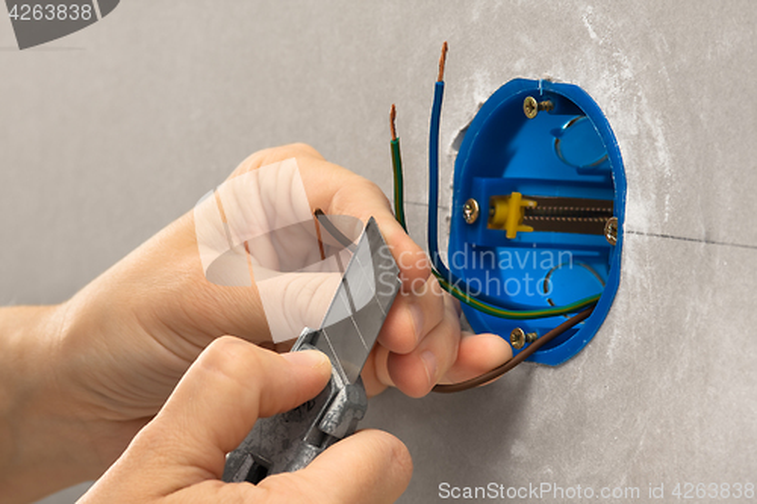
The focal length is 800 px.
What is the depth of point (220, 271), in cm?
20.0
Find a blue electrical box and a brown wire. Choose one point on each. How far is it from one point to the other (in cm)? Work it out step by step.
Blue electrical box: at (539, 209), depth ≈ 19.8 cm
Brown wire: at (515, 359), depth ≈ 17.9 cm
Difference across the image ≈ 3.6 cm
Depth difference = 19.8 - 17.9 = 1.9 cm
Distance = √(difference across the image² + depth difference²) = √(3.6² + 1.9²) = 4.1 cm
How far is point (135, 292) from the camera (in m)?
0.209
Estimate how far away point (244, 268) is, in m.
0.199
